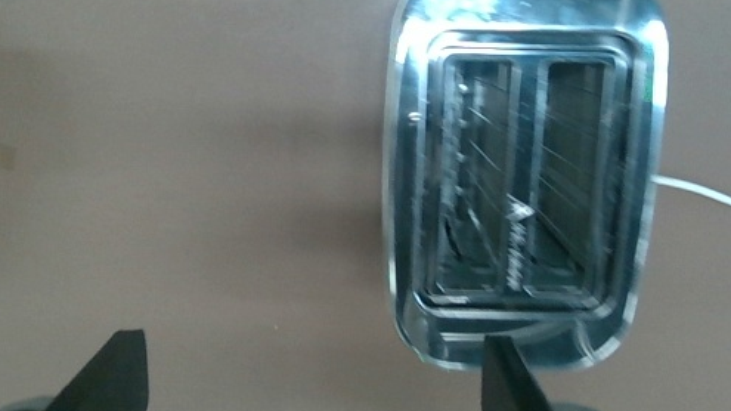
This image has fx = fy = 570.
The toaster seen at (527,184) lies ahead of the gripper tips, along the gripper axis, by 17 cm.
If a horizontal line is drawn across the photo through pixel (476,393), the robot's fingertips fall above it.
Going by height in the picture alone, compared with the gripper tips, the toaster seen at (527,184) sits higher.
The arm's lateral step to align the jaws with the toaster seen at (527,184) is 11 cm right.
